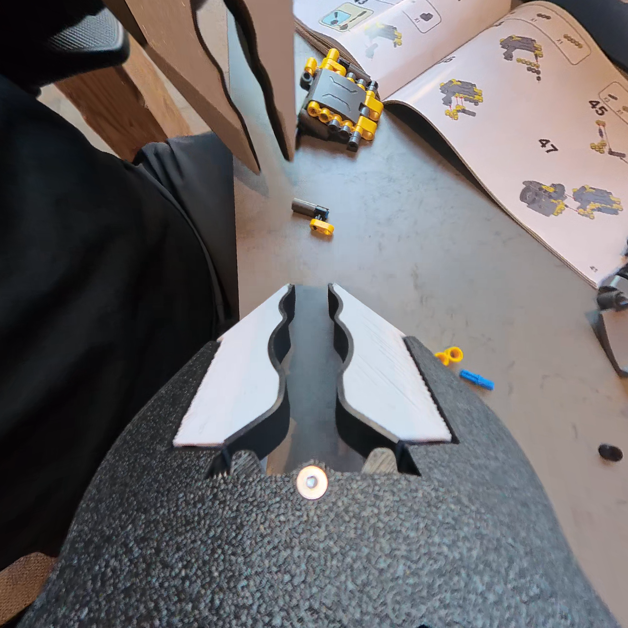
direct distance the surface at (617, 490)–the surface at (409, 211) (cm) = 18
direct distance the surface at (132, 101)–the surface at (438, 462) (cm) = 100
direct distance the surface at (76, 401)–the surface at (583, 138) (cm) = 35
range to the surface at (617, 490) (cm) = 13
the surface at (409, 211) distance from lens (cm) = 17
the surface at (583, 138) distance to camera (cm) = 17
camera range to the surface at (132, 101) (cm) = 69
